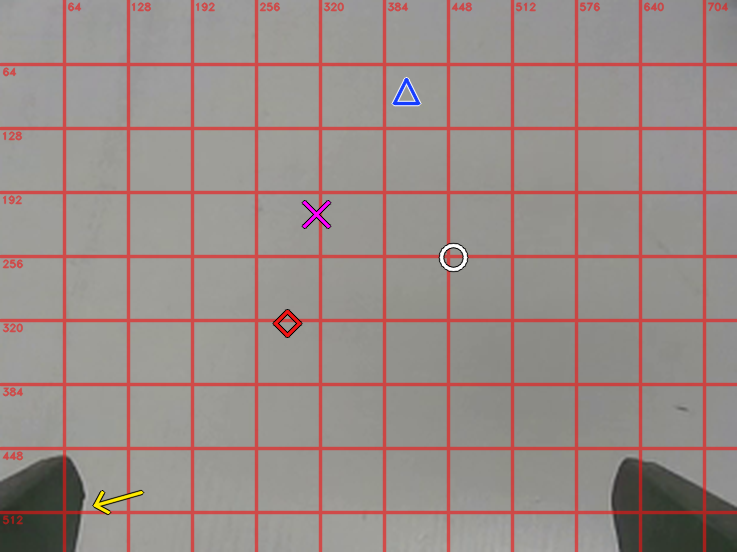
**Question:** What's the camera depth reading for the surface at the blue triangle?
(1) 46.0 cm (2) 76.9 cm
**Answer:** 1

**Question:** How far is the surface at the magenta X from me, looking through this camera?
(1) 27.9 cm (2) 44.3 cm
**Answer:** 2

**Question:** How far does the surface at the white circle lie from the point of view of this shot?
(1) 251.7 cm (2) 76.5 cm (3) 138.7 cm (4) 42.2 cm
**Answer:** 4

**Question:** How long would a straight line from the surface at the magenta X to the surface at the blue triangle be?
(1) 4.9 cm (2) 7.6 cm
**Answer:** 2

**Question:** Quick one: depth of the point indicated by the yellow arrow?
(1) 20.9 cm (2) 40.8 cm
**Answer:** 2

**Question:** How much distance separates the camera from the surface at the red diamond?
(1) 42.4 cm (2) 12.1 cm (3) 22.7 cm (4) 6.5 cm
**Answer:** 1

